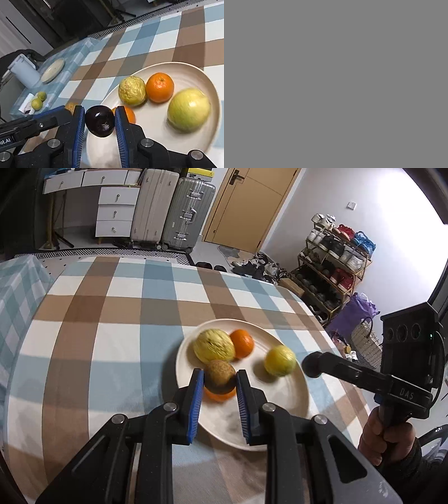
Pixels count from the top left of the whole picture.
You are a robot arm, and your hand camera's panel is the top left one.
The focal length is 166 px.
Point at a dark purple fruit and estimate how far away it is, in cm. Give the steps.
Location: (100, 121)
Edges: (99, 105), (100, 137)
Size in pixels = √((100 - 99)² + (137 - 105)²) = 32 px
Real size ≈ 2.5 cm
Distance from the camera = focal length × real size / size in pixels = 166 × 2.5 / 32 = 13.0 cm
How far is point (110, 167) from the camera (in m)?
0.198
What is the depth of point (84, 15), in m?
2.101
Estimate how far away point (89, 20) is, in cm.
211.8
